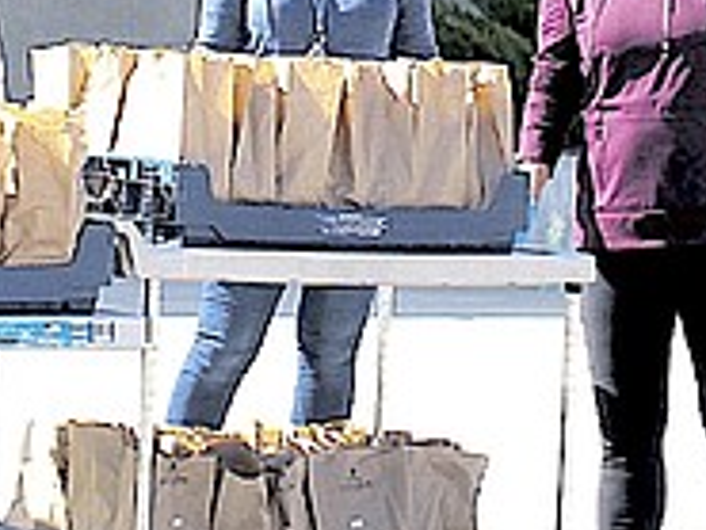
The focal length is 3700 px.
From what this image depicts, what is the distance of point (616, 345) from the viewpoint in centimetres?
798

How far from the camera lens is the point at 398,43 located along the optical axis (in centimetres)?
884

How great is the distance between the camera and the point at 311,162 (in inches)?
296

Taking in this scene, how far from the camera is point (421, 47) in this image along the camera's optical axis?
8.83 metres

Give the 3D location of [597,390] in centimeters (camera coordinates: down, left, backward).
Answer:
(27, -53, -808)

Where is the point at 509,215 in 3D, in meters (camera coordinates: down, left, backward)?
(-0.10, -0.33, -7.75)

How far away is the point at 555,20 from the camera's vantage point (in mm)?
8181

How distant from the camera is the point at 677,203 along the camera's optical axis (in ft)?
25.8

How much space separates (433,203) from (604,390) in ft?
2.21

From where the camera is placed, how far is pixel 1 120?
23.2 feet

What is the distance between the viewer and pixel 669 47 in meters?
7.90

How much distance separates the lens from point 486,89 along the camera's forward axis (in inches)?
306

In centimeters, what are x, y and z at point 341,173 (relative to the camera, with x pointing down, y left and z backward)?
(-19, 2, -758)

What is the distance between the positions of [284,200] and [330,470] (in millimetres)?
576

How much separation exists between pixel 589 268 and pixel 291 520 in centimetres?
80
